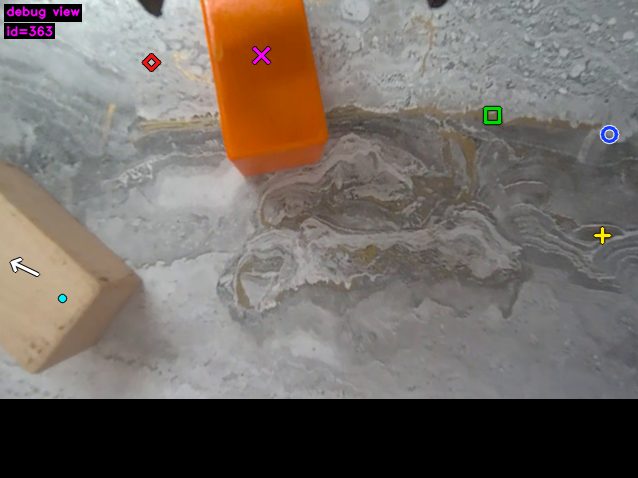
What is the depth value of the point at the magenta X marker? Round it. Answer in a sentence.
The point at the magenta X marker sits 0.11 m from the camera.

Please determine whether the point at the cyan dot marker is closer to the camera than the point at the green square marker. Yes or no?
Yes

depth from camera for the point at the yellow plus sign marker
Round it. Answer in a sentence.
The image puts the point at the yellow plus sign marker at a depth of 0.14 m.

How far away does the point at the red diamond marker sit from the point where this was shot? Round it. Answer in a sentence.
Along the camera's viewing axis, the point at the red diamond marker is 0.14 m out.

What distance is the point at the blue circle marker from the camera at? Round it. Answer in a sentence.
In camera coordinates, the point at the blue circle marker has a depth of 0.14 m.

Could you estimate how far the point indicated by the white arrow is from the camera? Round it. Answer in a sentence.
The point indicated by the white arrow has a depth from the camera of 0.10 m.

